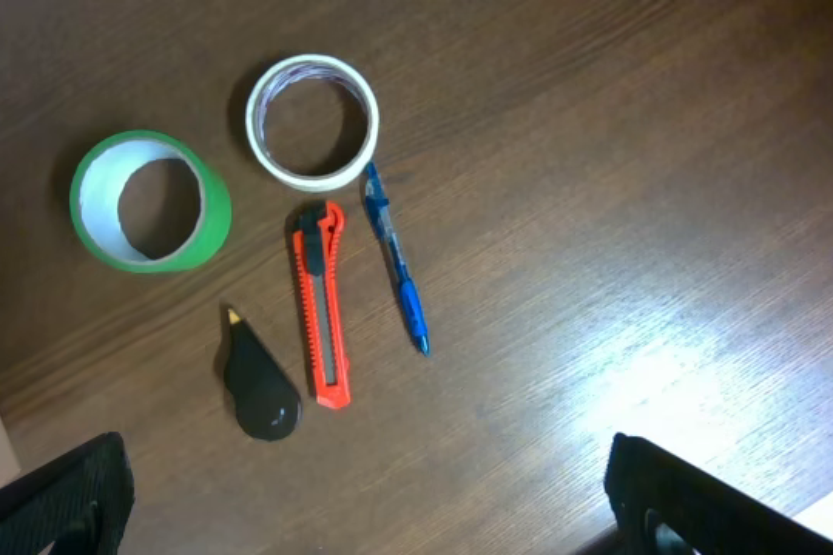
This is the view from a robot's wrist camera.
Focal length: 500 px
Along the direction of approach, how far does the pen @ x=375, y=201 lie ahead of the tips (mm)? 279 millimetres.
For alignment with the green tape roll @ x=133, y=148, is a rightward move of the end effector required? No.
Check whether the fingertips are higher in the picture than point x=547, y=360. No.
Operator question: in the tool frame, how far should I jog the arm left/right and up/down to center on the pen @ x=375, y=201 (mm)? Left 1 millimetre; down 30 millimetres.
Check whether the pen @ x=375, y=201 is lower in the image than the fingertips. No.
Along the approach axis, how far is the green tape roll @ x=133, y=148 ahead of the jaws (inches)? 10.2 inches.
